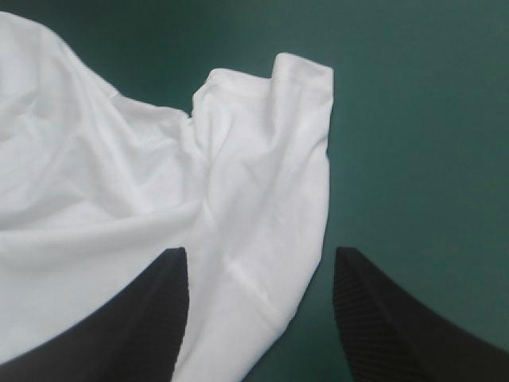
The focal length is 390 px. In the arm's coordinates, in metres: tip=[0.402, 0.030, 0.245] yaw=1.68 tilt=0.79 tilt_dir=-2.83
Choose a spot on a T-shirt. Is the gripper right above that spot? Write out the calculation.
T-shirt: pixel (262, 159)
Where the gripper would land: (298, 311)
Error right in the picture ≈ -0.025 m
Error up in the picture ≈ 0.114 m
Picture right, in the arm's axes = (cos(yaw), sin(yaw)) = (cos(1.68), sin(1.68)) = (-0.109, 0.994)
Picture up, in the arm's axes = (-sin(yaw), cos(yaw)) = (-0.994, -0.109)
Move = error right * picture right + error up * picture up = -0.025 * (-0.109, 0.994) + 0.114 * (-0.994, -0.109) = (-0.111, -0.037) m
Target = tip + move = (0.402, 0.030) + (-0.111, -0.037) = (0.291, -0.007) m
Length of the move = sqrt((-0.111)^2 + (-0.037)^2) = 0.117 m
Lined up (within 0.02 m)? 0.117 >= 0.02, so no
